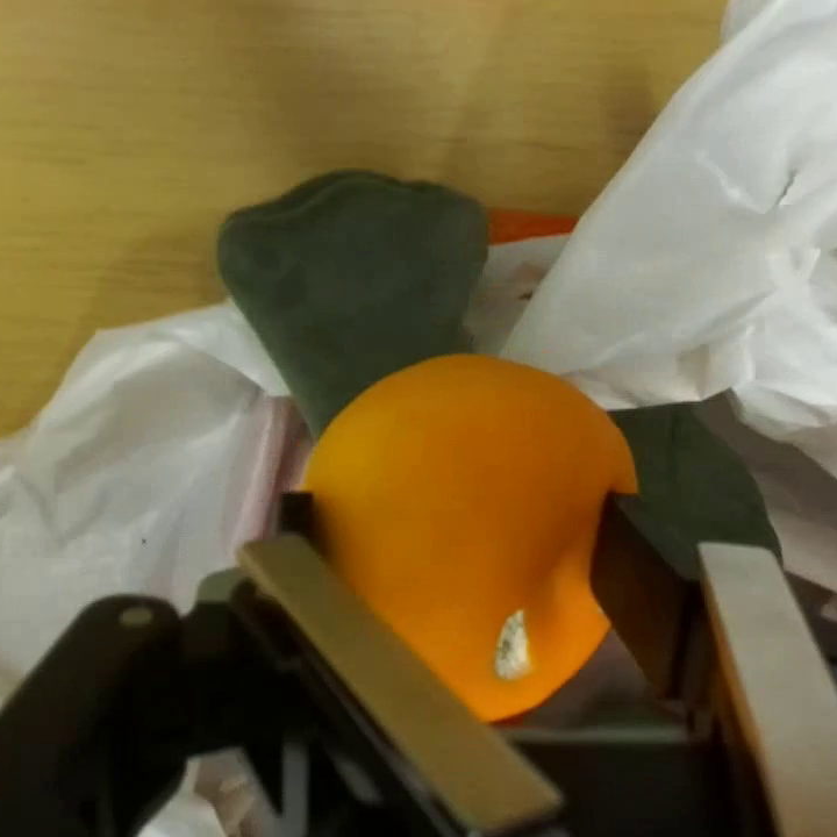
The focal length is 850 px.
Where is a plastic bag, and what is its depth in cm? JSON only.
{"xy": [757, 269], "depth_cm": 19.8}
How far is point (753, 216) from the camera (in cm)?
19.6
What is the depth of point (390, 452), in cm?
14.9
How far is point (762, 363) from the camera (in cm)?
22.6
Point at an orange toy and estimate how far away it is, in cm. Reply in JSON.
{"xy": [472, 457], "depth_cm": 14.9}
